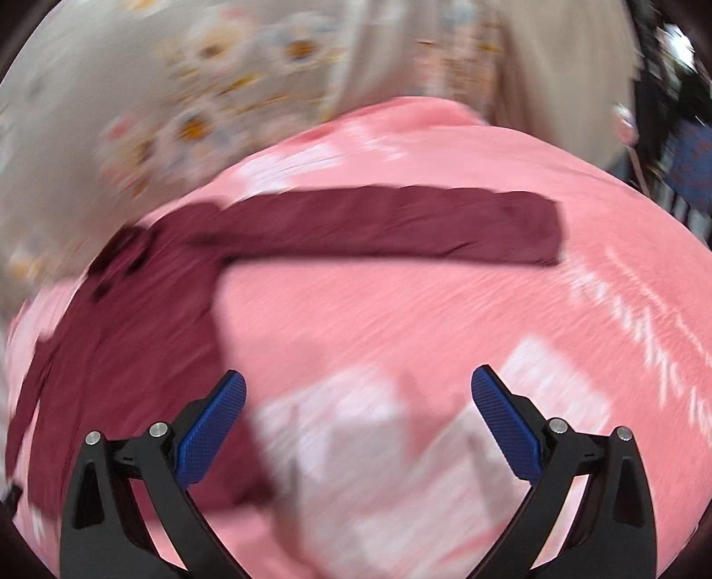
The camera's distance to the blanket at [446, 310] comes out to 8.1 in.
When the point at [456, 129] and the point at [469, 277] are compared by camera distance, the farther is the point at [456, 129].
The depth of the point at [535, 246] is 8.3 in.
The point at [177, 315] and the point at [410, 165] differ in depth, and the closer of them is the point at [177, 315].
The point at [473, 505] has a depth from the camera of 4.3 in.
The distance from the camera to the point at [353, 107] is 23.6 in.
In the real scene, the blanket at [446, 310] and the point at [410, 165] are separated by 11.4 in, point to point.
